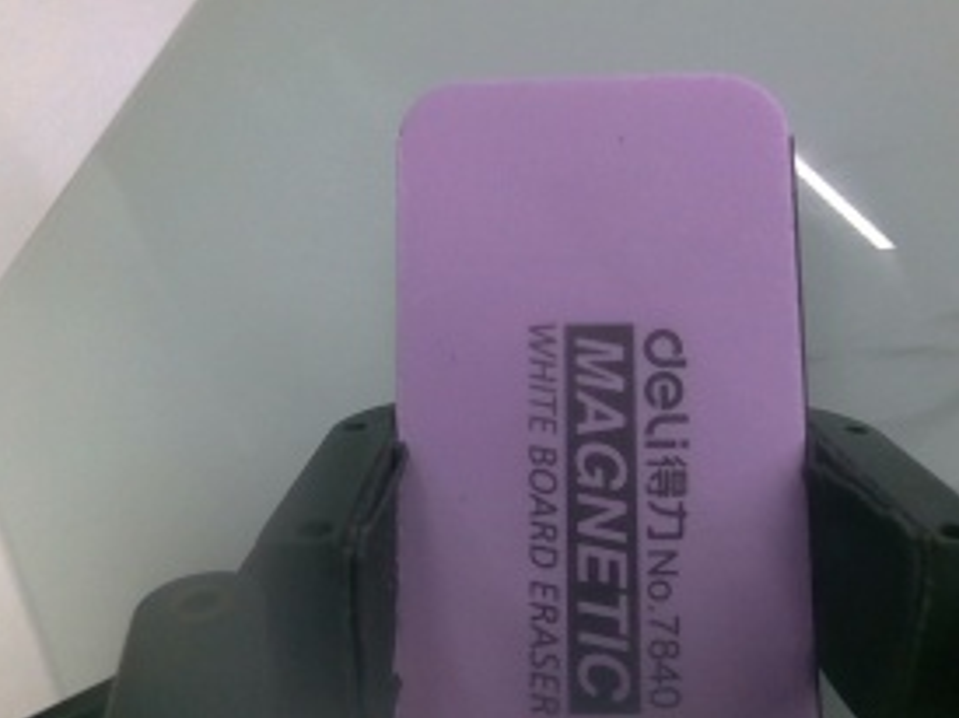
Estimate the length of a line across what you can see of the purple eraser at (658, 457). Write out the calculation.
Real size ~ 4.4 cm
Opposite edges: (411, 457), (799, 457)
Size in pixels = 799 - 411 = 388 px
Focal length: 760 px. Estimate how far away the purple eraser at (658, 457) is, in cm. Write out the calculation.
Depth = focal length * real size / size in pixels = 760 * 4.4 / 388 = 8.6 cm
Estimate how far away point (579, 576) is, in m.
0.086
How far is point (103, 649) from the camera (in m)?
0.185
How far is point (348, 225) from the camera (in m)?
0.158
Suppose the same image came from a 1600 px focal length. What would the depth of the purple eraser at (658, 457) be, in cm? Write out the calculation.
Depth = focal length * real size / size in pixels = 1600 * 4.4 / 388 = 18.1 cm
